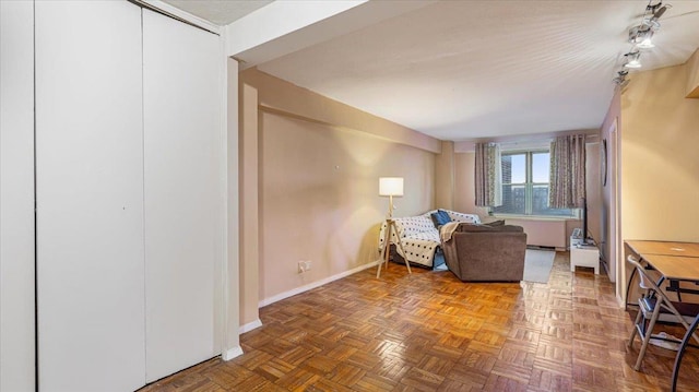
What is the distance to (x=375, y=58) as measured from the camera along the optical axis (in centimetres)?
282

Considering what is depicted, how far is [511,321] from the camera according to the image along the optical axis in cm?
300

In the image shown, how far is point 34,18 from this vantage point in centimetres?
159

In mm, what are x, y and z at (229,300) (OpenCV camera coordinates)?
(-852, 747, 2369)

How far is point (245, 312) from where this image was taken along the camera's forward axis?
9.26ft

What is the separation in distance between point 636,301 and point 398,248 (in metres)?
2.77

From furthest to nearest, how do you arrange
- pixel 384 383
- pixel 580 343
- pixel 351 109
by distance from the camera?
pixel 351 109 > pixel 580 343 > pixel 384 383

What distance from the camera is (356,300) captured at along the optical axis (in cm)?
359

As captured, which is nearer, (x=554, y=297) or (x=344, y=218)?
(x=554, y=297)

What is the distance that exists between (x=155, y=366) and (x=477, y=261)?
11.7 ft

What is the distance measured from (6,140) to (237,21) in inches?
56.9

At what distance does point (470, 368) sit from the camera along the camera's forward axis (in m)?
2.21

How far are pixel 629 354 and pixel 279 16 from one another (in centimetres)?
330

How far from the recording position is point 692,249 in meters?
2.62

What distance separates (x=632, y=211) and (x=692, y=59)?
1329 mm

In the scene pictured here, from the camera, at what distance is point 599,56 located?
2.73 metres

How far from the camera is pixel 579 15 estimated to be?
6.84ft

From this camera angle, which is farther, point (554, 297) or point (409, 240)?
point (409, 240)

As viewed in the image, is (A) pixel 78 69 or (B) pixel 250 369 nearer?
(A) pixel 78 69

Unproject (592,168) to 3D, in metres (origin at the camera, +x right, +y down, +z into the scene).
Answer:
(4.52, -0.51, 6.18)

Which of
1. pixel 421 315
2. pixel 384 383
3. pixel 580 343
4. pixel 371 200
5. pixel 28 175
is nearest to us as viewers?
pixel 28 175

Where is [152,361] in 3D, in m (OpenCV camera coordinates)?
(-1.21, 1.02, 2.04)

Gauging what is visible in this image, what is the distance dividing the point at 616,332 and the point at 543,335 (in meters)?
0.63
